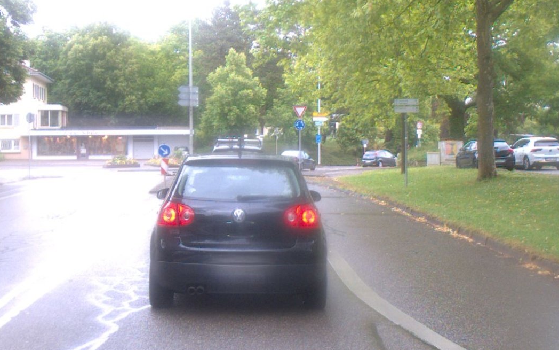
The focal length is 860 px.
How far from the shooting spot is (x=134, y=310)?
821 centimetres

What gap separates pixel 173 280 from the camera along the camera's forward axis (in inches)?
308

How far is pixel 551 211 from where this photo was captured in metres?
18.0

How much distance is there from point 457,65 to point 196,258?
34170 millimetres

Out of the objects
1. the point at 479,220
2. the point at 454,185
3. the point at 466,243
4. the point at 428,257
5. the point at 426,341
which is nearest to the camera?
the point at 426,341

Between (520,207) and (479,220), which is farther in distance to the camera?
(520,207)

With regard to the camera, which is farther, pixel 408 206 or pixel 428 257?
pixel 408 206

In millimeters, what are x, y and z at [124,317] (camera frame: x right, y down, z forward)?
(-1418, 1234, 7822)

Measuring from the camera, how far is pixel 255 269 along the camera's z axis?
25.2 feet

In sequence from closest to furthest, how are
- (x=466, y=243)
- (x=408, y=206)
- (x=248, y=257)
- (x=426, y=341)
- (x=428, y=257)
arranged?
(x=426, y=341) < (x=248, y=257) < (x=428, y=257) < (x=466, y=243) < (x=408, y=206)

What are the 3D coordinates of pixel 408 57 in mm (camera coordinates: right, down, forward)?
(5484, -4745, 36831)

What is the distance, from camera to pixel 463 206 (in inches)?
847

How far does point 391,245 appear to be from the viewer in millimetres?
14694

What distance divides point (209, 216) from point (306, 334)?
4.27 ft

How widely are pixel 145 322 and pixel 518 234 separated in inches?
329

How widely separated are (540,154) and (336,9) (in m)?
15.6

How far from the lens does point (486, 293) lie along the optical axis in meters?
9.83

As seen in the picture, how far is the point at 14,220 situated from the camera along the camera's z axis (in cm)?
1893

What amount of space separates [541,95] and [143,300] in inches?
1882

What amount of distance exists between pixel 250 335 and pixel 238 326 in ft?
0.48

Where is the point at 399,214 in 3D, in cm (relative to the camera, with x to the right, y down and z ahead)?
(300, 93, 2191)

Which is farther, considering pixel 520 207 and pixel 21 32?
pixel 21 32

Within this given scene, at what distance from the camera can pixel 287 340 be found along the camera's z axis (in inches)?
290
